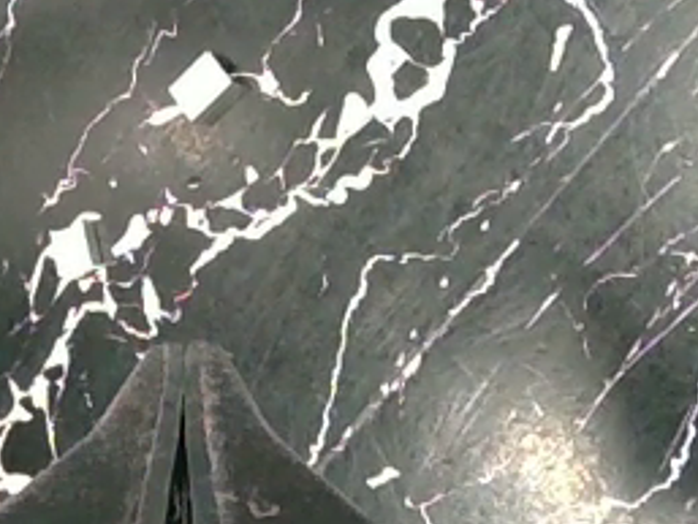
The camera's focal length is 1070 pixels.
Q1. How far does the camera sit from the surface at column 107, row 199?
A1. I'd say 0.312 metres.

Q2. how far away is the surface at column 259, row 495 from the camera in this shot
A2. I'd estimate 0.092 metres.

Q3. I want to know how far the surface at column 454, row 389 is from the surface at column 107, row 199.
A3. Just about 0.117 metres.

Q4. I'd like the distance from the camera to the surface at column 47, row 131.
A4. 0.321 metres from the camera.

